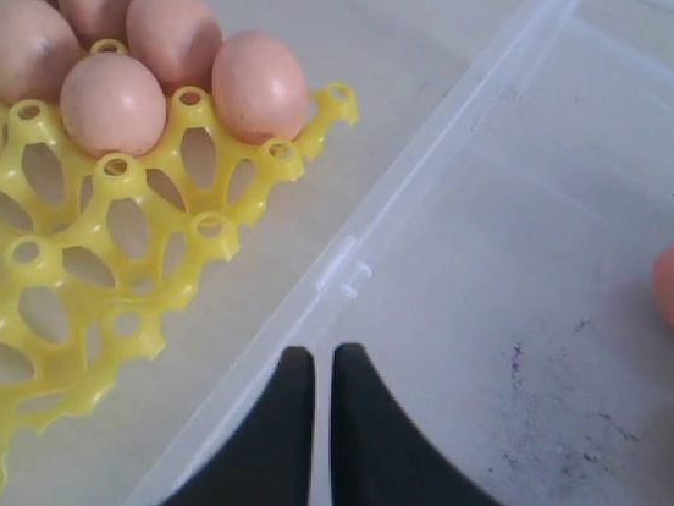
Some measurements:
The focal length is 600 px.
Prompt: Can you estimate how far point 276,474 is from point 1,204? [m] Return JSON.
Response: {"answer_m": 0.244}

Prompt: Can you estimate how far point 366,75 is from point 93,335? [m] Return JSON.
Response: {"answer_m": 0.207}

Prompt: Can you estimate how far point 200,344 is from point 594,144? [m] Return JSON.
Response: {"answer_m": 0.235}

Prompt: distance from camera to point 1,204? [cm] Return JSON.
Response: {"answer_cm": 26.8}

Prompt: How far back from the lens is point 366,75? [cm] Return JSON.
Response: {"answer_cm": 34.7}

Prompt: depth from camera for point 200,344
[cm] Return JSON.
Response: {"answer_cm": 26.4}

